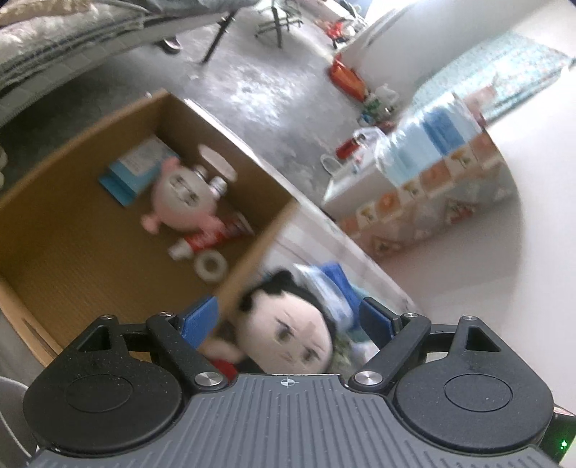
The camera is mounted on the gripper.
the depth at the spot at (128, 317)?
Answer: 29.9 cm.
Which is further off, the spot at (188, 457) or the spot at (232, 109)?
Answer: The spot at (232, 109).
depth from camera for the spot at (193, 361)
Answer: 6.6 cm.
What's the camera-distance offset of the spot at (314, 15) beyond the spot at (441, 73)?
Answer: 99.6 cm.
